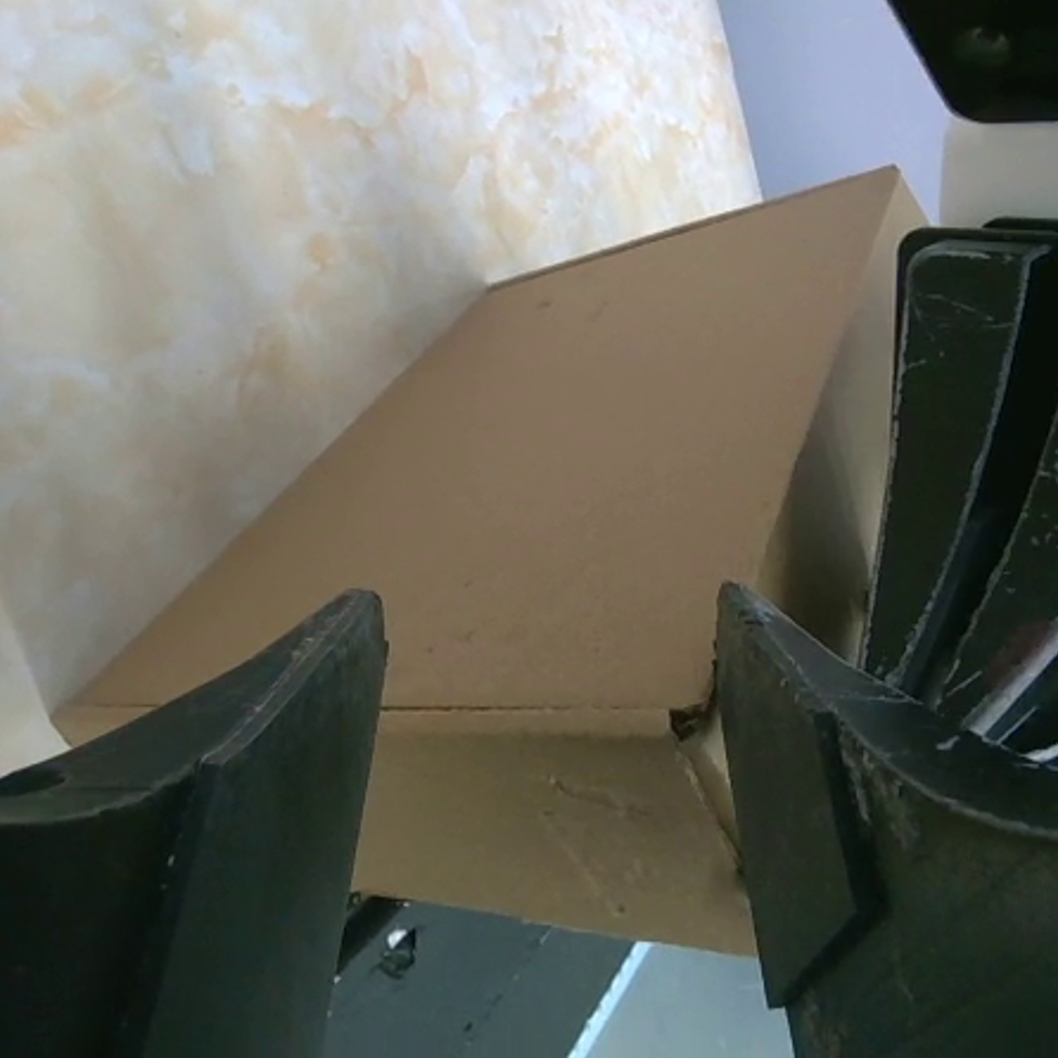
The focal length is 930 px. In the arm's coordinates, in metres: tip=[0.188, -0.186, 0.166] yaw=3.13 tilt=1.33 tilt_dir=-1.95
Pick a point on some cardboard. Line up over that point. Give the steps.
Cardboard: pixel (551, 499)
Spot straight below the gripper: (48, 657)
Error right in the picture ≈ 0.053 m
Error up in the picture ≈ 0.035 m
Picture right, in the arm's axes = (cos(yaw), sin(yaw)) = (cos(3.13), sin(3.13)) = (-1.000, 0.012)
Picture up, in the arm's axes = (-sin(yaw), cos(yaw)) = (-0.012, -1.000)
Move = error right × picture right + error up × picture up = 0.053 × (-1.000, 0.012) + 0.035 × (-0.012, -1.000) = (-0.053, -0.034) m
Target = tip + move = (0.188, -0.186) + (-0.053, -0.034) = (0.135, -0.220) m
Length of the move = √((-0.053)² + (-0.034)²) = 0.063 m
Already lined up (within 0.02 m)? 0.063 ≥ 0.02, so no
